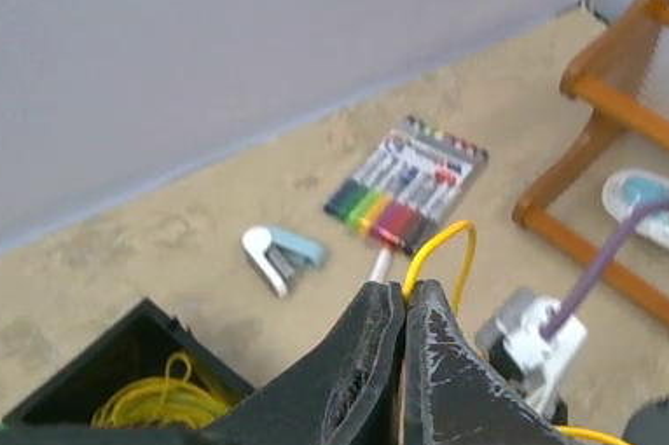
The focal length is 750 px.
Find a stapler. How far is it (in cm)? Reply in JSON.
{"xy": [280, 255], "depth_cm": 64.7}
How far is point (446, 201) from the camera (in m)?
0.699
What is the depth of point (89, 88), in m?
0.614
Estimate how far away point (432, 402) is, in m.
0.084
